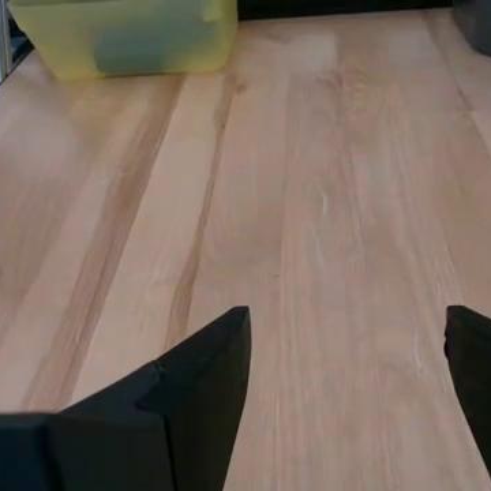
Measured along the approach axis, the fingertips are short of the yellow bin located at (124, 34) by 316 mm.
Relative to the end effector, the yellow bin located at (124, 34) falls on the left.
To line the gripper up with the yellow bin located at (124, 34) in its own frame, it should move 162 mm left and 96 mm up.
